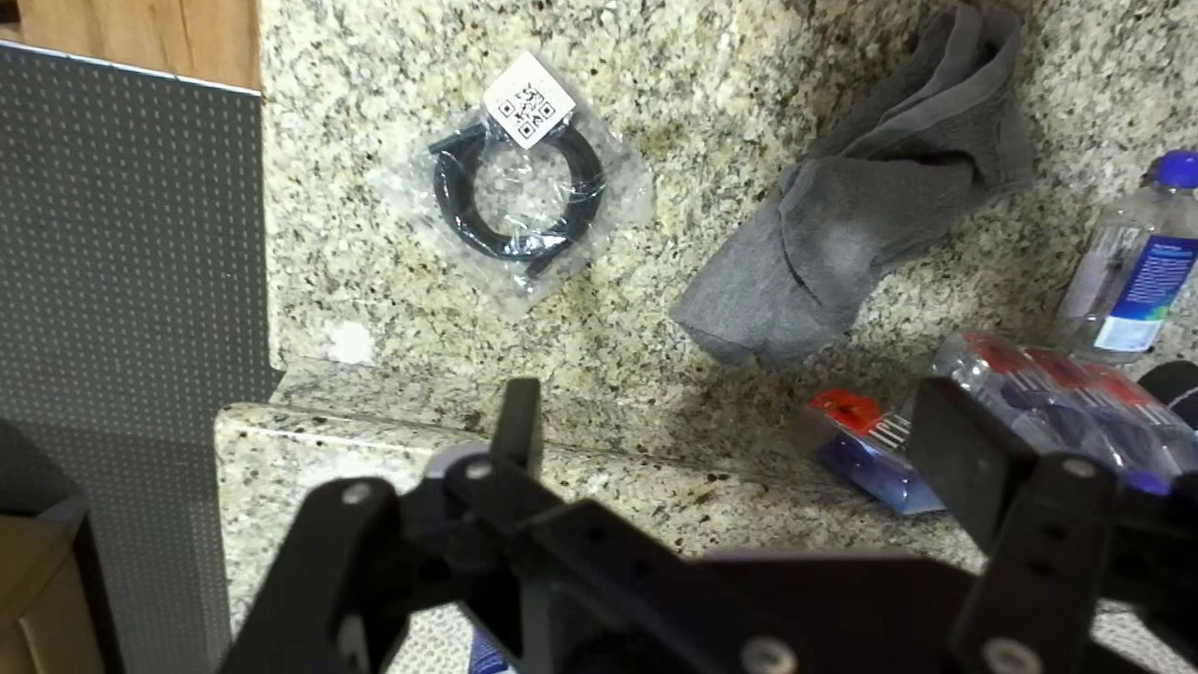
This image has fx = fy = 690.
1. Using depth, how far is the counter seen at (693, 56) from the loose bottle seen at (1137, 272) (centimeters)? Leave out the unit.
39.9
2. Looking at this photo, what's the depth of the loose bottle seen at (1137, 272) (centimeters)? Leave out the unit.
55.4
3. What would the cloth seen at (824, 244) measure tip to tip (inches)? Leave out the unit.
12.6
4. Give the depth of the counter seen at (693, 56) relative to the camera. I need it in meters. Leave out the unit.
0.517
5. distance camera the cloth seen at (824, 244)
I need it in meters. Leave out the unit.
0.512
